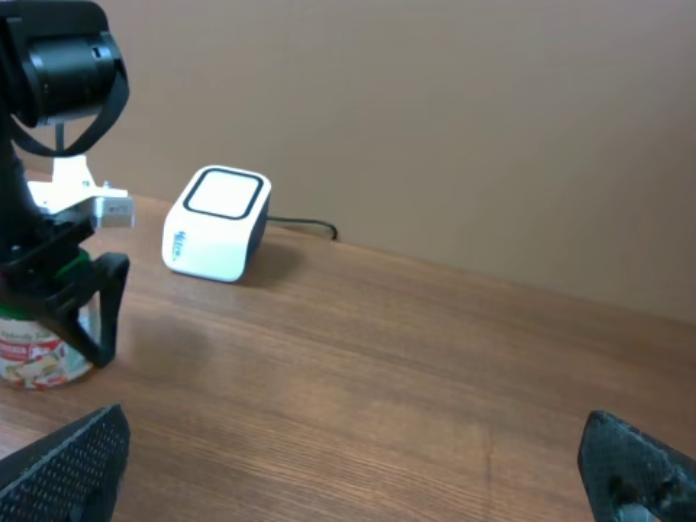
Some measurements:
<question>fingertips to the small container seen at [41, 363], forward component along the approach axis only?</question>
<answer>Moving straight along its axis, the tool tip reaches the level of the small container after 7.1 in.</answer>
<question>In the photo, does the small container appear to the left of the hand? Write 1 for yes and 0 for no.</question>
<answer>1</answer>
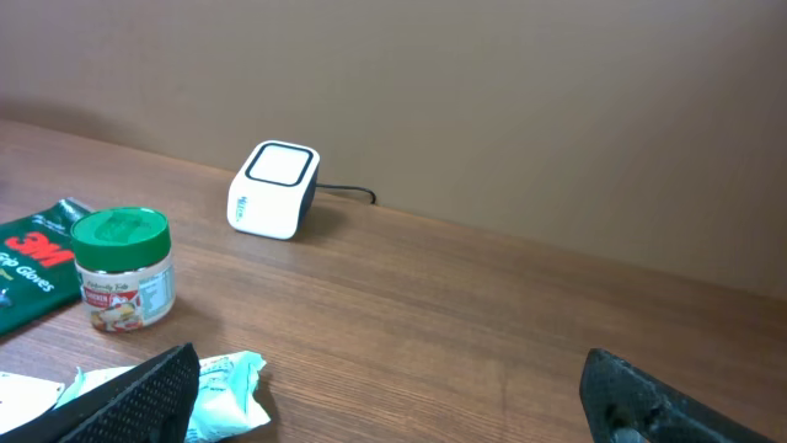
<question>fingertips to the white scanner, forward component along the approach axis only?</question>
<answer>Moving straight along its axis, the tool tip reaches the level of the white scanner after 15.3 in.</answer>
<question>In the photo, does the small container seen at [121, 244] appear to the left of the hand? Write 1 for yes and 0 for no.</question>
<answer>1</answer>
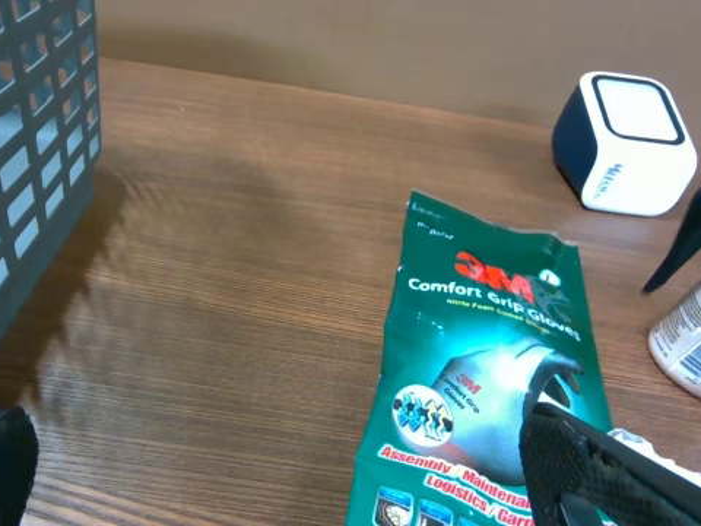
<question>fingertips to the small container seen at [697, 341], forward component along the approach axis only?</question>
<answer>Moving straight along its axis, the tool tip reaches the level of the small container seen at [697, 341] after 6.2 in.</answer>
<question>In the photo, does the teal packet appear to the left of the hand? Write 1 for yes and 0 for no.</question>
<answer>0</answer>
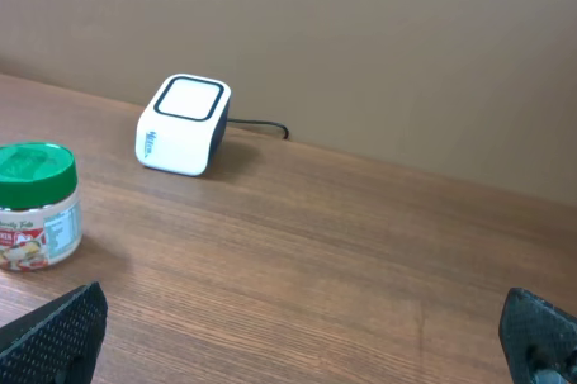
<question>fingertips to the small container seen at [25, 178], forward component along the approach axis only?</question>
<answer>Moving straight along its axis, the tool tip reaches the level of the small container after 7.4 in.</answer>
<question>In the photo, does the small container appear to the left of the hand? Write 1 for yes and 0 for no.</question>
<answer>1</answer>
